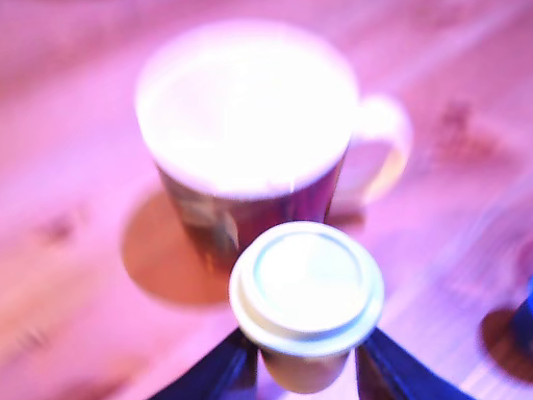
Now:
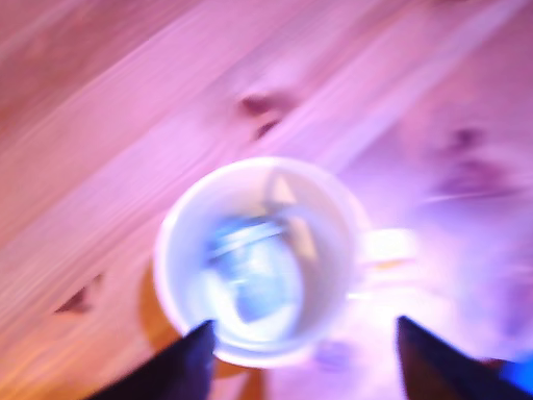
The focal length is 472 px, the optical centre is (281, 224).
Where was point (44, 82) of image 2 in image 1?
[67, 64]
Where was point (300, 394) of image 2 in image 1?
hidden
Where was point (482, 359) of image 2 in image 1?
[498, 305]
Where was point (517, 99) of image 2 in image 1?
[504, 88]
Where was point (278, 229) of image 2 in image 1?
hidden
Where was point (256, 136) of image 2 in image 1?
hidden
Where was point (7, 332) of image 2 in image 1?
out of view
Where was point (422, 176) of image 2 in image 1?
[416, 142]
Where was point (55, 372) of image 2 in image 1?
[19, 294]
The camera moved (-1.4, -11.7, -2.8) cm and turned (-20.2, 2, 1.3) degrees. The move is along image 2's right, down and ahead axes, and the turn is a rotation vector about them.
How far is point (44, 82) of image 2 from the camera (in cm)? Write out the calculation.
Same point in image 1: (67, 64)
Lens distortion: small
Corrected for the turn = (67, 64) rotated by (20.2, -2, -1.3) degrees = (-9, -156)
Parallax in y = -156 - 82 = -238 px
Pixels from centre = -156 - 224 = -380 px
Depth = (focal length · move down - pixels from centre · move ahead) / parallax = (472 · (-11.7) - (-380) · (-2.8)) / (-238) = (-5522.4 - 1064) / (-238) = -6586.4 / (-238) = 27.7 cm
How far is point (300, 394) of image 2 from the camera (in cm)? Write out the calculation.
Same point in image 1: hidden, so can't triangulate
Depth by eye ≈ 24.6 cm
